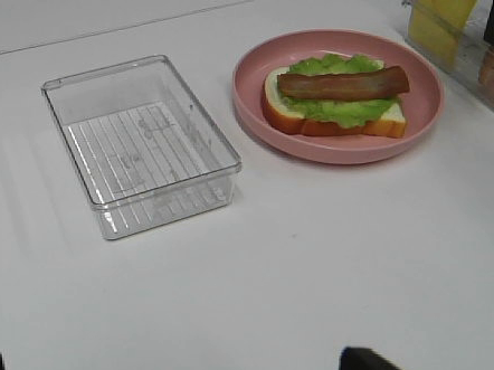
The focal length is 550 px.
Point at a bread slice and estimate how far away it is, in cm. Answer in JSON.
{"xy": [285, 120], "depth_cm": 54.5}
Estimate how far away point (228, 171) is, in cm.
46.1
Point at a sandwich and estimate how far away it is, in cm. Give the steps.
Pixel: (330, 95)
Endpoints: (263, 94), (398, 96)
Apparent span = sqrt((398 - 263)**2 + (96 - 94)**2) = 135 px
Actual span ~ 13.2 cm
Distance = focal length * actual span / apparent span = 550 * 13.2 / 135 = 53.8 cm
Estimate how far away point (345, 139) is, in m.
0.55
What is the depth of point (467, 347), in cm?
40.0
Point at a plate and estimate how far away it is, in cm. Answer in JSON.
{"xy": [287, 49], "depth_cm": 63.2}
